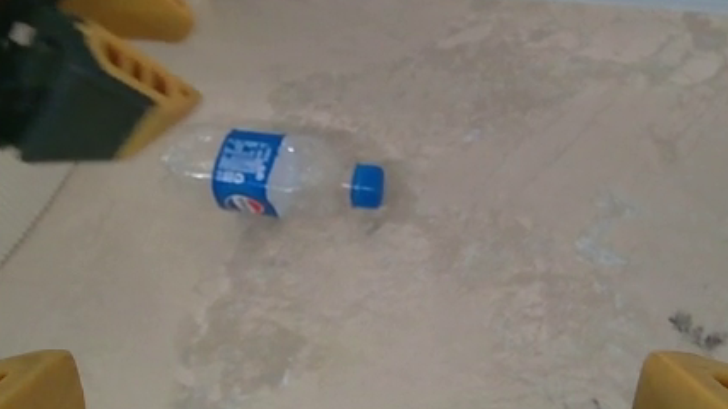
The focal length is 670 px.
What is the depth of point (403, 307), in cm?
42.9
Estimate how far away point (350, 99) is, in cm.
55.1
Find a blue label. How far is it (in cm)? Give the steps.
Position in the image: (241, 171)
Edges: (243, 210), (250, 132)
Size in the image = √((250 - 243)² + (210 - 132)²) = 78 px
Physical size ≈ 5.5 cm
Depth = focal length · physical size / size in the image = 670 · 5.5 / 78 = 47.2 cm
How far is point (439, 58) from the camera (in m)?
0.559
